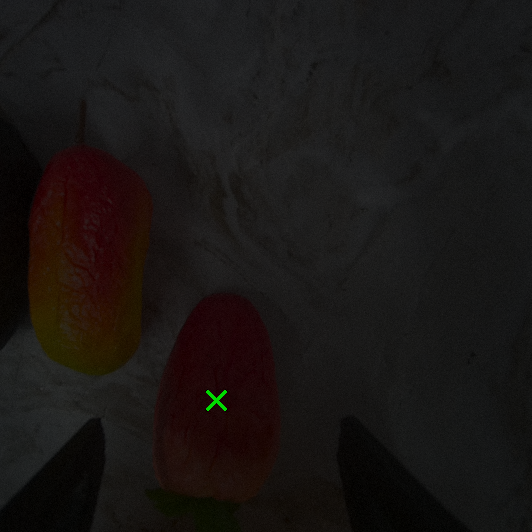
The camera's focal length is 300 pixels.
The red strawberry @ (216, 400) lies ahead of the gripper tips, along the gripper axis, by 14 mm.
